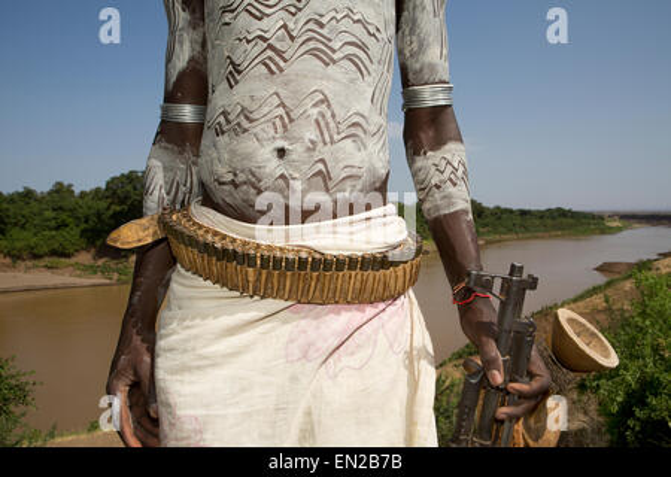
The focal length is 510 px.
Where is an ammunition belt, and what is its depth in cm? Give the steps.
Location: (290, 267)
Edge pixels: (170, 246), (415, 282)
Apparent size = sqrt((415 - 170)**2 + (282 - 246)**2) = 248 px
Physical size ~ 32.1 cm
Depth = focal length * physical size / apparent size = 510 * 32.1 / 248 = 66.0 cm
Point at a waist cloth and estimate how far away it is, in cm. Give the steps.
Location: (295, 355)
Edge pixels: (155, 358), (433, 352)
Apparent size = sqrt((433 - 155)**2 + (358 - 352)**2) = 278 px
Physical size ~ 36.4 cm
Depth = focal length * physical size / apparent size = 510 * 36.4 / 278 = 66.8 cm
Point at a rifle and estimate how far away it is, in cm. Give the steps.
Location: (510, 357)
Edge pixels: (479, 446), (518, 264)
Apparent size = sqrt((518 - 479)**2 + (446 - 264)**2) = 186 px
Physical size ~ 25.9 cm
Depth = focal length * physical size / apparent size = 510 * 25.9 / 186 = 71.0 cm
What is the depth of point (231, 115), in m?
0.694
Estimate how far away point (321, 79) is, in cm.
67.7
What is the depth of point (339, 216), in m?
0.688
